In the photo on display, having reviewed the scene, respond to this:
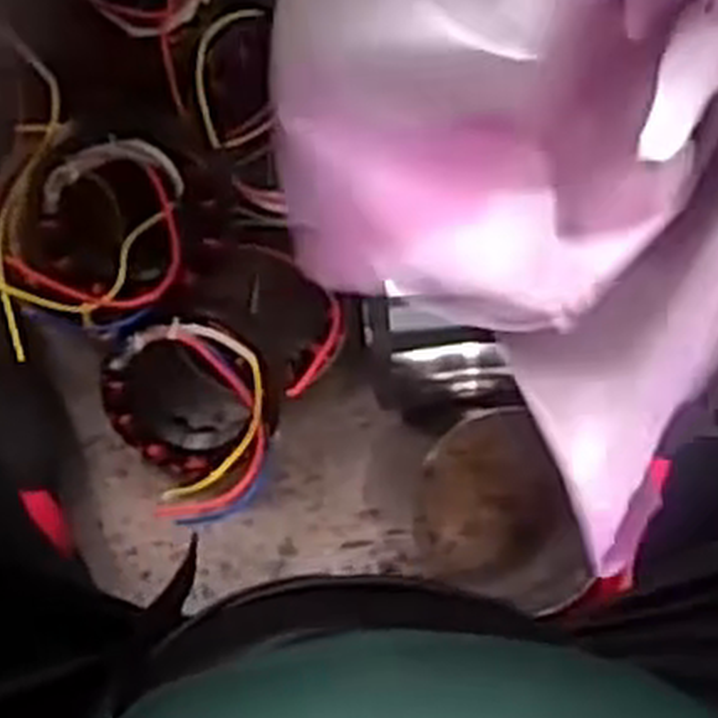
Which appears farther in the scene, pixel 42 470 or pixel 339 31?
pixel 42 470

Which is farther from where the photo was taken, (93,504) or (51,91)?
(93,504)

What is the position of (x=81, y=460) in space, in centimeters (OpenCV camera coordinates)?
(-18.4, 6.7, 81.7)

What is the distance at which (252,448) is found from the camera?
0.776 metres

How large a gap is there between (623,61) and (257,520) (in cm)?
56.2

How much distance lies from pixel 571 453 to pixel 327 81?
116mm

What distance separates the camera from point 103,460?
0.820 meters

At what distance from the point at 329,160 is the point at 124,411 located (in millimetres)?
487

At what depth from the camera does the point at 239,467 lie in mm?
783

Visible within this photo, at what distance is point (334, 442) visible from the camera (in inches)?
33.18

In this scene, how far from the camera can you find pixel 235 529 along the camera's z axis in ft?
2.756

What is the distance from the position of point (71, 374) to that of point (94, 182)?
14.1 cm

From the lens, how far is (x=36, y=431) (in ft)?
2.525

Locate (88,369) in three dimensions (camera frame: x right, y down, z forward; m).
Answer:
(-0.180, 0.008, 0.825)

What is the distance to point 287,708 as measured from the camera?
1.228 ft

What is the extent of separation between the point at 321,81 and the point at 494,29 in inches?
1.79

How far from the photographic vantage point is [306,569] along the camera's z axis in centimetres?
84.3

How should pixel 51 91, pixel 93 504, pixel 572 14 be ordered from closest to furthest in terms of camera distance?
pixel 572 14
pixel 51 91
pixel 93 504

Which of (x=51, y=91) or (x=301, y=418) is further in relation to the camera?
(x=301, y=418)

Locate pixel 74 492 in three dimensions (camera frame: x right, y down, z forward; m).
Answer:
(-0.186, 0.087, 0.803)

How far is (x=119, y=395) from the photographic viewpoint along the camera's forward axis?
782mm

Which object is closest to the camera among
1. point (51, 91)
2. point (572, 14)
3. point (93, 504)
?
point (572, 14)

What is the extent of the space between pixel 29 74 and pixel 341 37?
462mm
